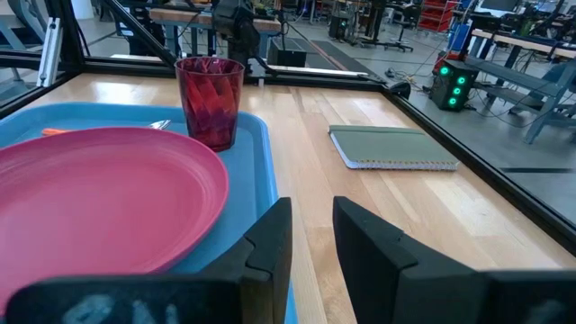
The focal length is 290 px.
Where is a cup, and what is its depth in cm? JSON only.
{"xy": [209, 76], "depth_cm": 34.9}
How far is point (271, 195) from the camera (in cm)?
30.0
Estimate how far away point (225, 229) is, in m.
0.289
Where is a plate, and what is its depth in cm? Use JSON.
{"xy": [114, 192], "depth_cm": 30.9}
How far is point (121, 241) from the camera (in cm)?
25.7
